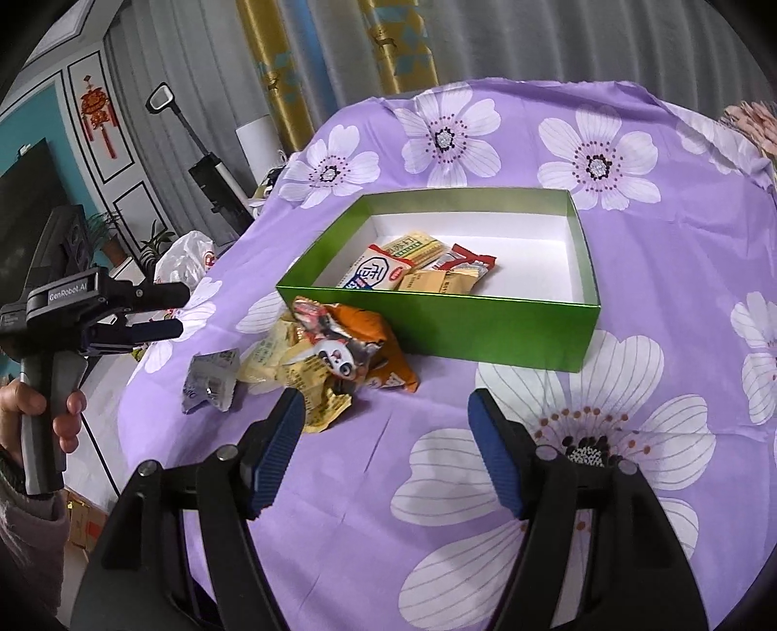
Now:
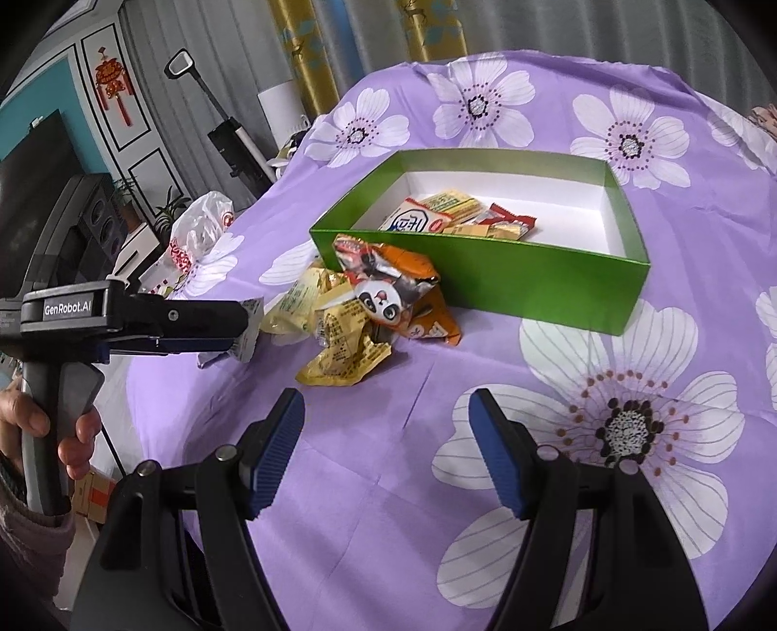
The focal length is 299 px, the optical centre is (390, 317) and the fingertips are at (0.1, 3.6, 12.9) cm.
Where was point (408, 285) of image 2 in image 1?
[359, 346]
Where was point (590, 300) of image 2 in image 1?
[546, 342]
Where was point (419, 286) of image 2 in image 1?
[368, 347]
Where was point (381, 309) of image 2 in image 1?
[338, 366]
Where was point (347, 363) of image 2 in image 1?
[313, 413]
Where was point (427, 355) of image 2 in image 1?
[386, 402]
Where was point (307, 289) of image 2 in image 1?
[277, 341]
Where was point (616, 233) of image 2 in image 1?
[576, 266]
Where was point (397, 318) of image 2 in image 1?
[353, 374]
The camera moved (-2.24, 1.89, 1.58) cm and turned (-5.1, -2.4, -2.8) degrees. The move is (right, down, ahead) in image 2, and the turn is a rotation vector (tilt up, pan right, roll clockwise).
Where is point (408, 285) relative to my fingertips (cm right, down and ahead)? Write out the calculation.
Match in image 1: (359, 346)
Lens distortion: small
Corrected for the turn = (359, 346) rotated by (5.1, 2.4, 2.8) degrees = (371, 318)
Disparity in x = 371 - 408 = -37 px
Pixels from centre = 371 - 390 = -19 px
Depth = (focal length * move right - pixels from centre * move ahead) / disparity = (299 * (-2.24) - (-19) * 1.58) / (-37) = (-669.76 - (-30.02)) / (-37) = -639.74 / (-37) = 17.3 cm
Right of the camera = (x - centre x) * depth / focal length = (408 - 390) * 17.3 / 299 = 1.0 cm
Down from the camera = (y - centre y) * depth / focal length = (285 - 317) * 17.3 / 299 = -1.9 cm
From the fingertips = (right, down, depth) - fingertips = (1.0, -1.9, 17.3) - (0.1, 3.6, 12.9) = (0.9, -5.5, 4.4) cm
Between the fingers? no
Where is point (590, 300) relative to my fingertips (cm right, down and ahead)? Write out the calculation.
Match in image 1: (546, 342)
Lens distortion: too large to triangulate
Depth by eye: about 17.2 cm
Right of the camera: about 13.7 cm
Down from the camera: about -1.1 cm
From the fingertips = (right, down, depth) - fingertips = (13.7, -1.1, 17.2) - (0.1, 3.6, 12.9) = (13.6, -4.7, 4.3) cm
Between the fingers? no
